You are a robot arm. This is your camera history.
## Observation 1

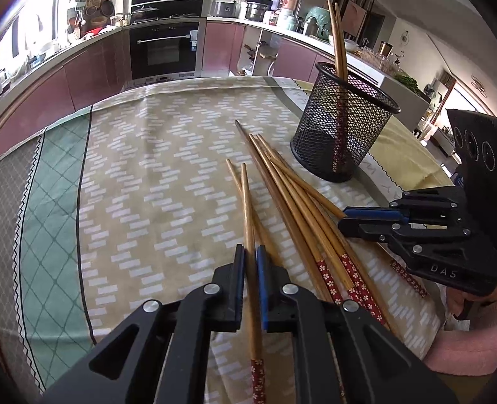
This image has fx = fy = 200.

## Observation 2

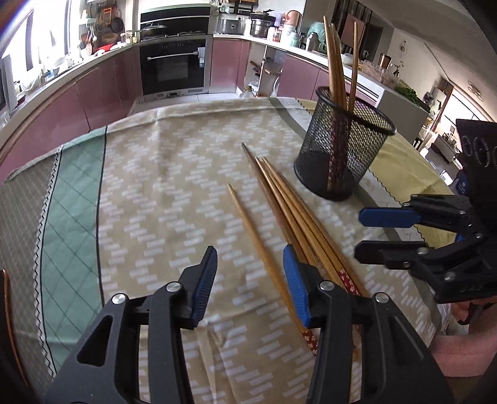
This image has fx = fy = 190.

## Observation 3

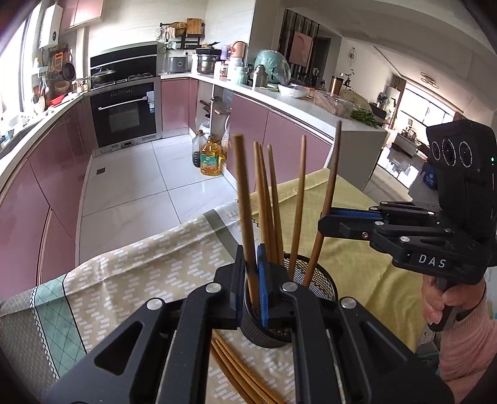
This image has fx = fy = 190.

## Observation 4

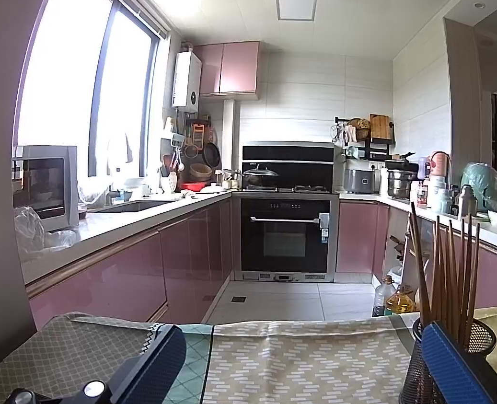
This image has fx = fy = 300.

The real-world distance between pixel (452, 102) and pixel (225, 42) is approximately 2.13 m.
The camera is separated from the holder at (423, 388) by 0.20 m.
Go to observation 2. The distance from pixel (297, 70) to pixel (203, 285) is 1.29 m.
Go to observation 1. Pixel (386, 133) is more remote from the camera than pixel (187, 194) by 0.15 m.
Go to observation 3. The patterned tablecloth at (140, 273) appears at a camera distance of 0.22 m.
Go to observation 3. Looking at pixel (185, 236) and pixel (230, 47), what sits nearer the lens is pixel (185, 236).
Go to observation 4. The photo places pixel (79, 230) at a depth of 0.79 m.
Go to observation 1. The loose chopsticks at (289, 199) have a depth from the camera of 0.16 m.
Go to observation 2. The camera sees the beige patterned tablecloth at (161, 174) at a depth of 0.18 m.
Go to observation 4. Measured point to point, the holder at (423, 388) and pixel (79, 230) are 0.90 m apart.
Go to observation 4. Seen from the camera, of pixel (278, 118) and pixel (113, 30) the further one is pixel (278, 118).
